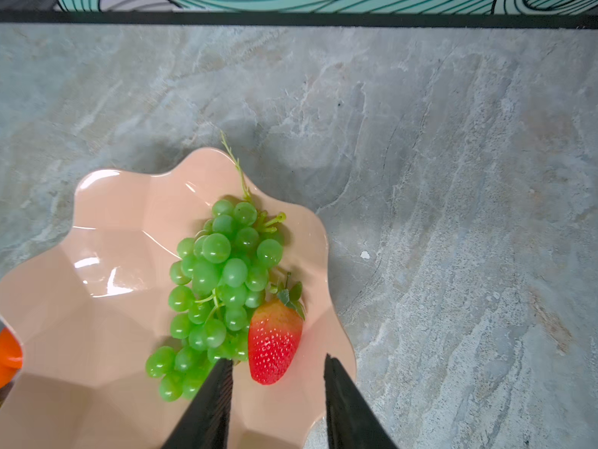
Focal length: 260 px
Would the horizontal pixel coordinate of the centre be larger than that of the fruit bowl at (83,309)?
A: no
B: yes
B
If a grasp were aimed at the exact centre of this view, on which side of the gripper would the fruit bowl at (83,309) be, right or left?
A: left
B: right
A
